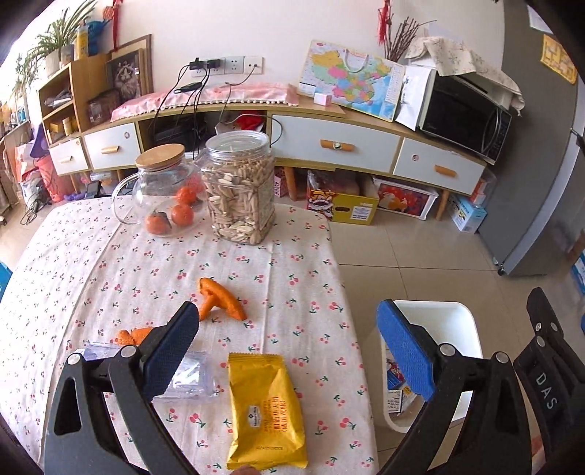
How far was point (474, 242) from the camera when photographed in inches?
34.99

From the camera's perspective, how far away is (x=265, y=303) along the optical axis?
27.4 cm

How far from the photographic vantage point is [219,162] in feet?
0.85

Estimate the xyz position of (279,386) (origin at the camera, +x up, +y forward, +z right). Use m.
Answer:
(-0.144, 0.191, -0.009)

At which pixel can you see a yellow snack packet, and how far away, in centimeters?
(265,409), 17.4 centimeters

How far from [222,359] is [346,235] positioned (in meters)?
0.71

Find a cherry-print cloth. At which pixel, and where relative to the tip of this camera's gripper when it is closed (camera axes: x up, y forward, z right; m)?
[110,263], offset (-0.001, 0.158, -0.296)

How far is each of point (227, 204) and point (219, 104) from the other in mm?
583

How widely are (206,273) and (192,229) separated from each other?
0.10 metres

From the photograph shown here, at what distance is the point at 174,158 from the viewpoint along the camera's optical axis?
0.948 ft

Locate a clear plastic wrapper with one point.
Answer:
(190,376)

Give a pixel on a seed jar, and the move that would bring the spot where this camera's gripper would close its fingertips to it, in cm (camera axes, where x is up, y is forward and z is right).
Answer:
(240, 186), offset (10.4, 14.2, -6.0)

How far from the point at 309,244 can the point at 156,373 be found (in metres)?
0.31

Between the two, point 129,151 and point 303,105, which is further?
point 129,151

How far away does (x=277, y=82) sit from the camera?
81.2 cm

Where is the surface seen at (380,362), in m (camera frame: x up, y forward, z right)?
(-0.177, 0.276, 0.135)

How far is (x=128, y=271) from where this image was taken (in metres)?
0.28

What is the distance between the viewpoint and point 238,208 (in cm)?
31.2

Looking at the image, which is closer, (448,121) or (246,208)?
(246,208)

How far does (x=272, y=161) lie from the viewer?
301mm

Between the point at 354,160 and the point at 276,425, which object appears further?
the point at 354,160
